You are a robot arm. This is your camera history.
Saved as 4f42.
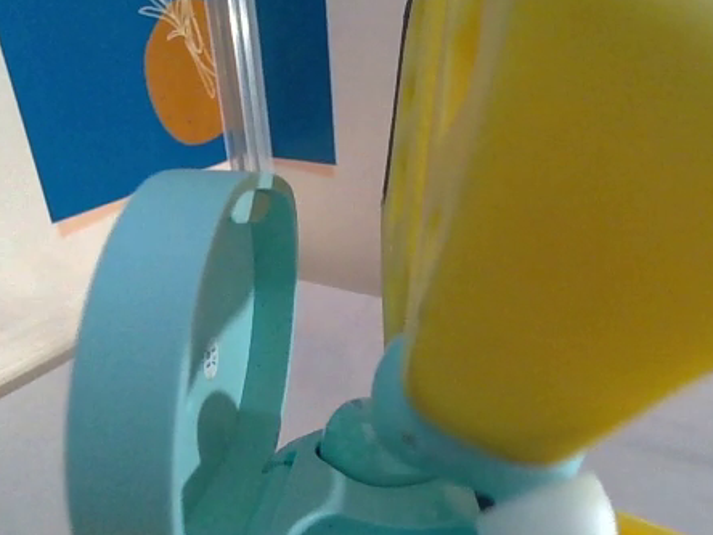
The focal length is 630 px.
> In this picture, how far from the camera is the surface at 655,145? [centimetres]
3.5
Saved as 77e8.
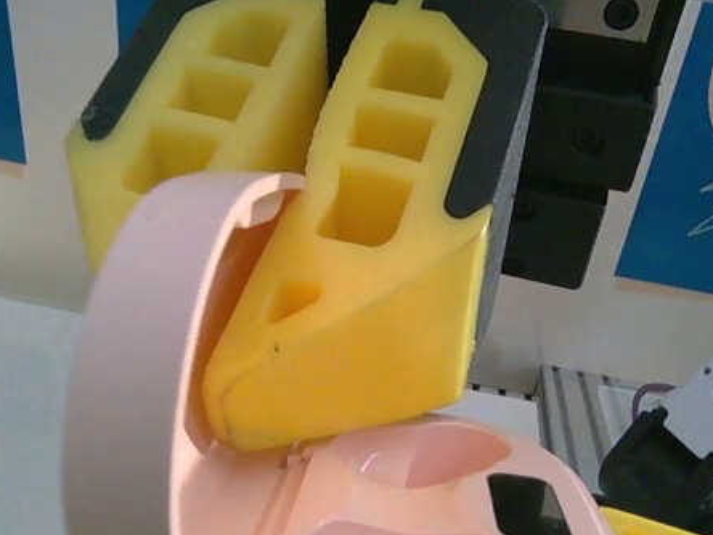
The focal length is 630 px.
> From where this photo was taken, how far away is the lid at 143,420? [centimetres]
5.1
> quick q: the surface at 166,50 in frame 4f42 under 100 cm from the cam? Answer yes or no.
Yes
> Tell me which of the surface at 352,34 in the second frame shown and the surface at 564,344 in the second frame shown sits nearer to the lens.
surface at 352,34 in the second frame shown
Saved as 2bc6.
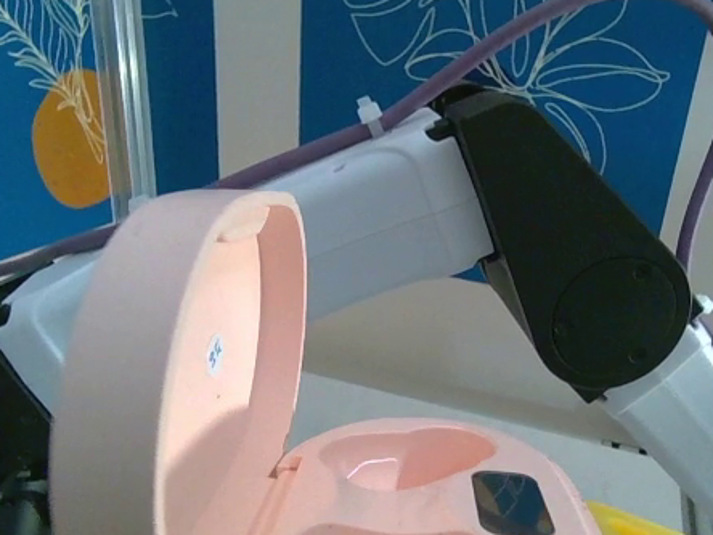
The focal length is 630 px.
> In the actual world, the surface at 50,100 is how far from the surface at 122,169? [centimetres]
12.2
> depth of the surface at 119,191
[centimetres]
85.1
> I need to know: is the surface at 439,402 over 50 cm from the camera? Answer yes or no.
Yes
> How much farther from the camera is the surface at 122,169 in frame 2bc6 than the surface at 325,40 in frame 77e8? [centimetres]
74.3
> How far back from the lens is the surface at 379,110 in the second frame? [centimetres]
8.3
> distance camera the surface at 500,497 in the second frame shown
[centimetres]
7.1
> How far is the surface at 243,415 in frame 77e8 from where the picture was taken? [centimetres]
6.7
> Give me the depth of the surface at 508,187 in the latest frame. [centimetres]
21.1
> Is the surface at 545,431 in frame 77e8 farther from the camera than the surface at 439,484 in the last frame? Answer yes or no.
Yes
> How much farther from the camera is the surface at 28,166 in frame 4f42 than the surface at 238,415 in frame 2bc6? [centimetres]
51.9
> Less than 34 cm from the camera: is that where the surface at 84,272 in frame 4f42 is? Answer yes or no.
No
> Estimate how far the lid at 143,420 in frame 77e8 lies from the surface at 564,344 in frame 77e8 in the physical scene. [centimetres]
69.9
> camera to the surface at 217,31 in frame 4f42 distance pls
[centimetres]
77.1
